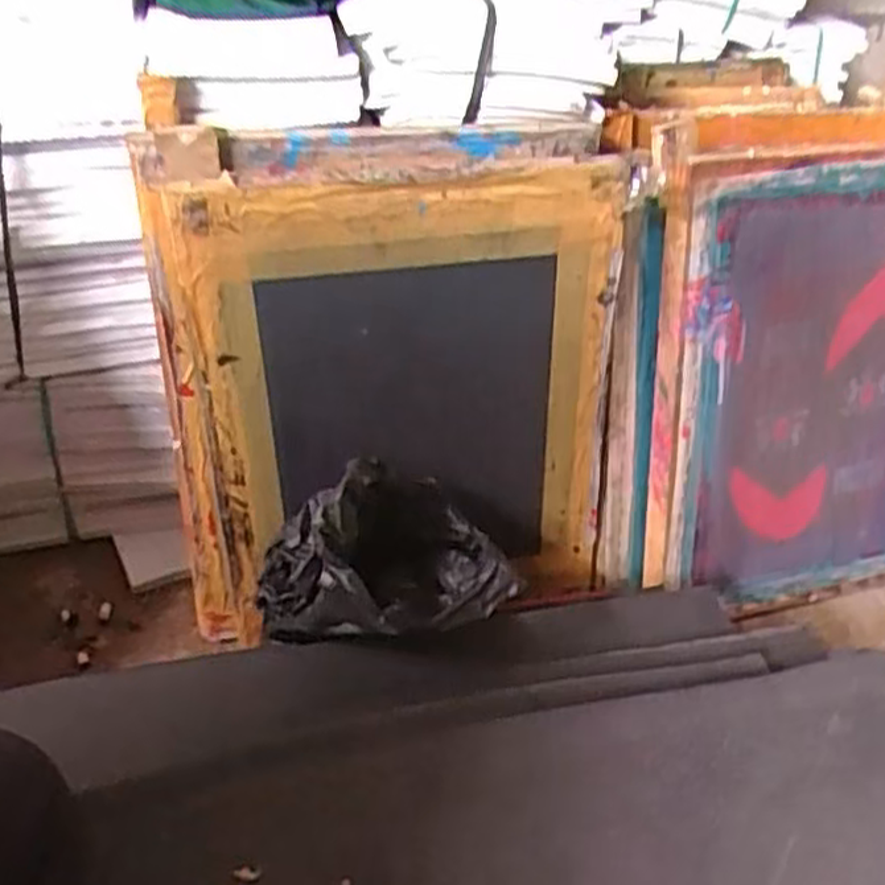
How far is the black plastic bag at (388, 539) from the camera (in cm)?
72.2
